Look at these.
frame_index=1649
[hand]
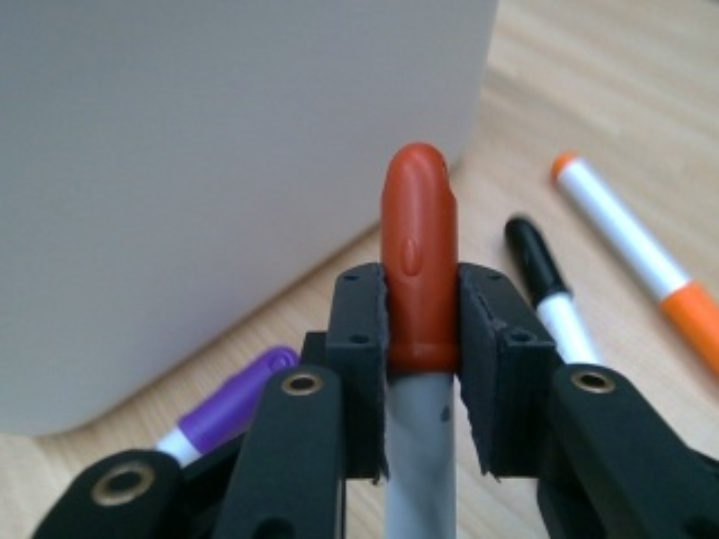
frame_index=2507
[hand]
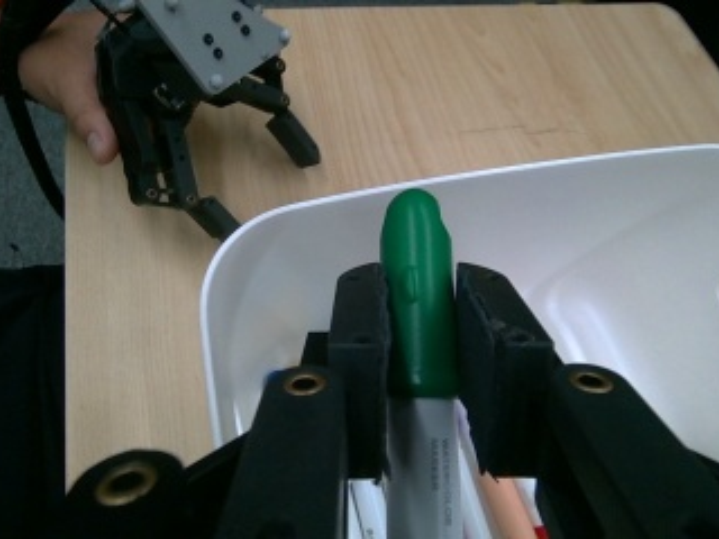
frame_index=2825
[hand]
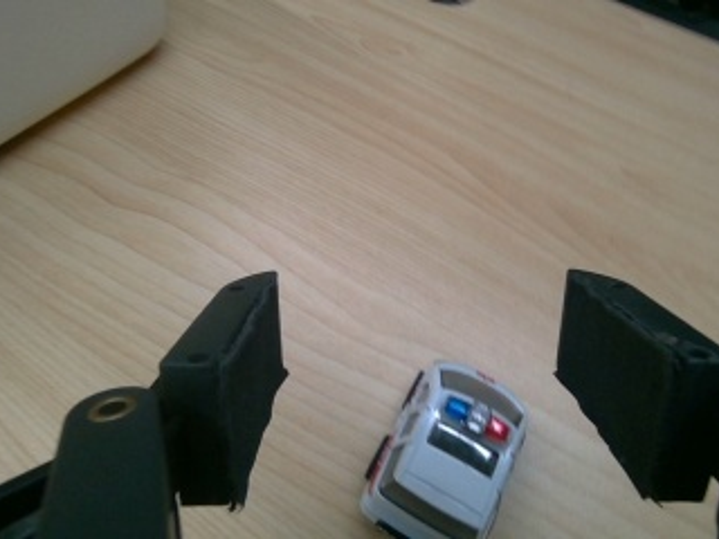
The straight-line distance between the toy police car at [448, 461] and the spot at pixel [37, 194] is 21 cm.
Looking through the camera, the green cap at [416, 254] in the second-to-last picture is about 11 cm away.
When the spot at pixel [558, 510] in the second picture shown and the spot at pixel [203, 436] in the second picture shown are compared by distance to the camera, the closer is the spot at pixel [558, 510] in the second picture shown.
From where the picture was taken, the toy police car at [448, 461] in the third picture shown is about 14 cm away.
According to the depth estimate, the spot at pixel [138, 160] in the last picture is 24 cm from the camera.
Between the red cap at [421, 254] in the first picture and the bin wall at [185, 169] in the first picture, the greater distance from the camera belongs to the bin wall.
